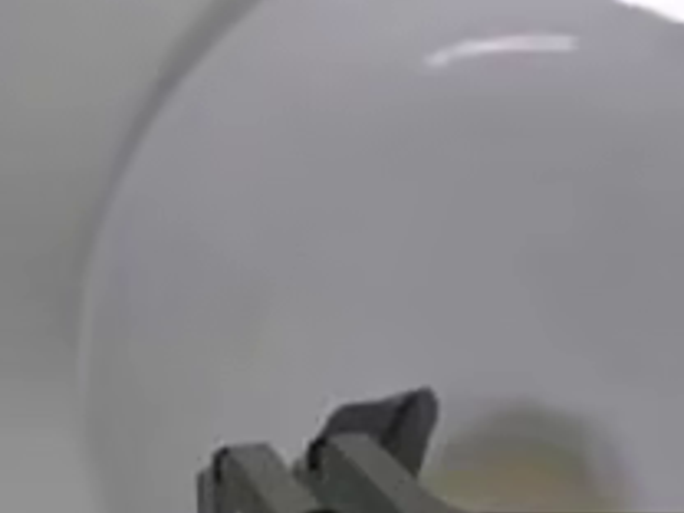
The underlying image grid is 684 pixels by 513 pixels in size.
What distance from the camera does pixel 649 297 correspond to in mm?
390

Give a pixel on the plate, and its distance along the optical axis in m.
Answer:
[514,172], 0.389 m

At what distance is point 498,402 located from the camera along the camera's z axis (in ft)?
1.302

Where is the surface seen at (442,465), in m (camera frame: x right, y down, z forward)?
(0.038, 0.075, 0.400)

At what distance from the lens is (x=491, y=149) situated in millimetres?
388

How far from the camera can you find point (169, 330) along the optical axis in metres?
0.398

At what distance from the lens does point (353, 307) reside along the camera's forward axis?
397 mm

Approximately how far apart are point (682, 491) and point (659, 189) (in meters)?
0.113

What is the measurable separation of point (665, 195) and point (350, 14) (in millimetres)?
132

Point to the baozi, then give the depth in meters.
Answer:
(514, 458), 0.398 meters

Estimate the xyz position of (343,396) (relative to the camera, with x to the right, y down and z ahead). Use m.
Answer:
(0.003, 0.049, 0.401)

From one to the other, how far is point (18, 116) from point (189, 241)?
0.073m

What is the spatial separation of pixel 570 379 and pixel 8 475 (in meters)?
0.196

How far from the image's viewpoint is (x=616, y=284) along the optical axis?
0.390 metres

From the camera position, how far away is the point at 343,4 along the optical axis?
1.241 ft

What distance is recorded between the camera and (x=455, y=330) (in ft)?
1.299
